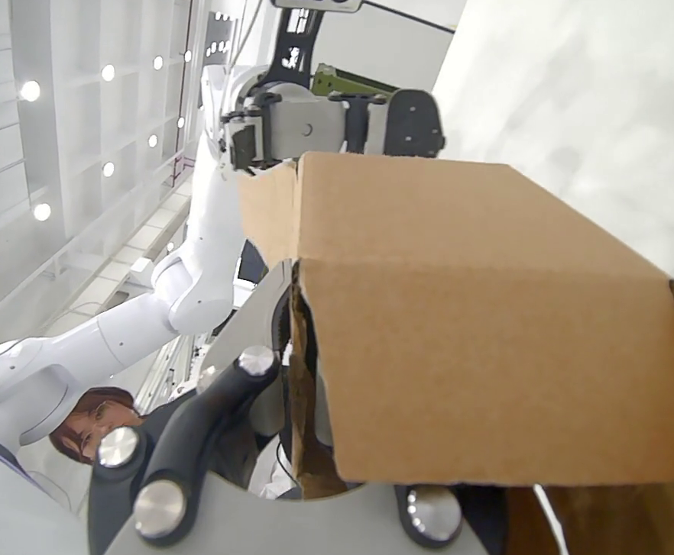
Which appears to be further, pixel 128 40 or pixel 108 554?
pixel 128 40

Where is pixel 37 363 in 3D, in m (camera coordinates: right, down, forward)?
(-0.399, 0.114, 0.456)

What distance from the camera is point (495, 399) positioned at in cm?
6.5

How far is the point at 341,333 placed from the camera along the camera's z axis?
0.220 ft

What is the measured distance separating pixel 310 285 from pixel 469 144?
35.6 cm

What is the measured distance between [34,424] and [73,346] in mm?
121

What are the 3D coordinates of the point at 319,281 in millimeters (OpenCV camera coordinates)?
(-4, 0, 70)

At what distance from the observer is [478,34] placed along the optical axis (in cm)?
37.7

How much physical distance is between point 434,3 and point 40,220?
4932 millimetres

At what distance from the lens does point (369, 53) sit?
50.79 inches

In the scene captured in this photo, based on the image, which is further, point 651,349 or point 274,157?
point 274,157

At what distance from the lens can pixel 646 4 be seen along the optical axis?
18.5cm

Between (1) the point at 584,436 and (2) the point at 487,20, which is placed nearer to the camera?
(1) the point at 584,436

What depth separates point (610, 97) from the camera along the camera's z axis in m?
0.205

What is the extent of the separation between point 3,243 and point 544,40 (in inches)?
211.16

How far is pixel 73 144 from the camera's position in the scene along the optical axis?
4276 mm

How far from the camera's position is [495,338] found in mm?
69
